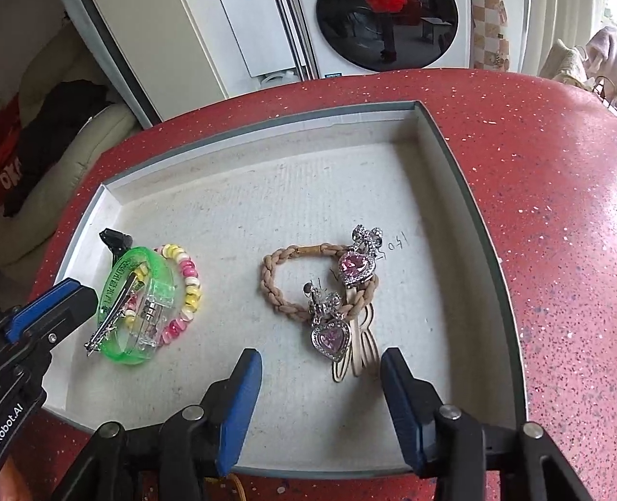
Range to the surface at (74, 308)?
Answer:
About 122 mm.
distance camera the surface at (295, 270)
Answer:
About 162 mm.
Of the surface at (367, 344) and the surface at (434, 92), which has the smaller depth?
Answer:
The surface at (367, 344).
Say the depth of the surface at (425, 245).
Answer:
About 152 mm.
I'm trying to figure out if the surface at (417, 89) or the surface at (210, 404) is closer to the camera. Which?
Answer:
The surface at (210, 404).
